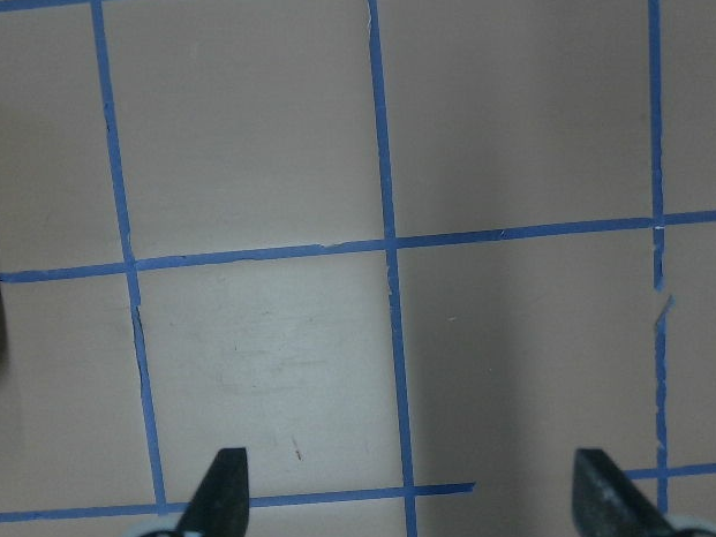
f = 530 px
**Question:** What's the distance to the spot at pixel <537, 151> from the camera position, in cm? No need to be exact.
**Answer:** 47 centimeters

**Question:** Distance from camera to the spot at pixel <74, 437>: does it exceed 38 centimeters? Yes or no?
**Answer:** yes

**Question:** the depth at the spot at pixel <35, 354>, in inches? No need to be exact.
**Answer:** 20 inches

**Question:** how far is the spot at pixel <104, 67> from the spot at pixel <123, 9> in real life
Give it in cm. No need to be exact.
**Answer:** 5 centimeters

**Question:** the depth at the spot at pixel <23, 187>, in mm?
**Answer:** 485 millimeters

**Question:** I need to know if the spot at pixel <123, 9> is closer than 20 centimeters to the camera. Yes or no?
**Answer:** no

